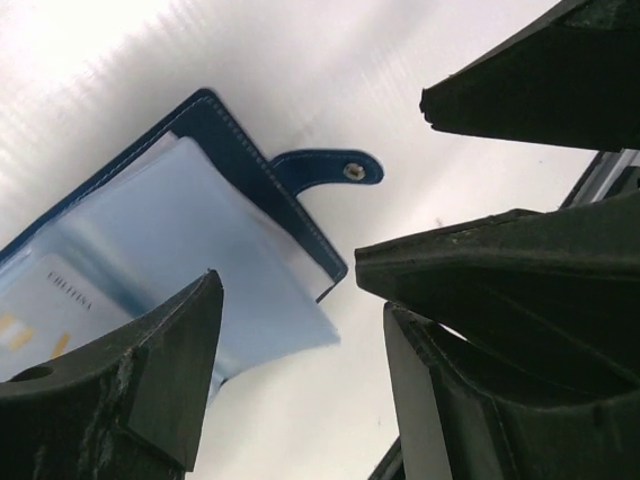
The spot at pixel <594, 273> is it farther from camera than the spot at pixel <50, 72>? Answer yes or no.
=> No
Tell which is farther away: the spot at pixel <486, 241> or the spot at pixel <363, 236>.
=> The spot at pixel <363, 236>
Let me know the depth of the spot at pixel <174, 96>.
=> Approximately 172 mm
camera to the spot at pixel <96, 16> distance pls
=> Approximately 154 mm
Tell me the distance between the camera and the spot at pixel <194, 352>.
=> Approximately 118 mm
